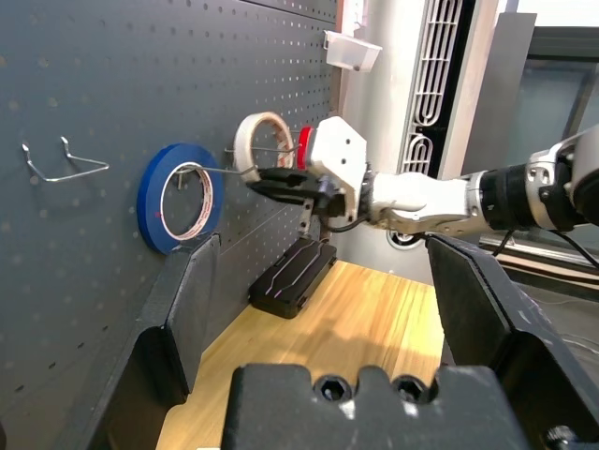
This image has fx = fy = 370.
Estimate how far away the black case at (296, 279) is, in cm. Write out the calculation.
Physical span: about 8.5 cm
Opposite edges: (275, 262), (313, 292)
Span in the image = sqrt((313 - 275)^2 + (292 - 262)^2) = 48 px
Distance = focal length * physical span / span in the image = 370 * 8.5 / 48 = 65.5 cm
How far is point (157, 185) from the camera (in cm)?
33.6
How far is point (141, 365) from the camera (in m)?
0.07
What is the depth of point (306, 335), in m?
0.53
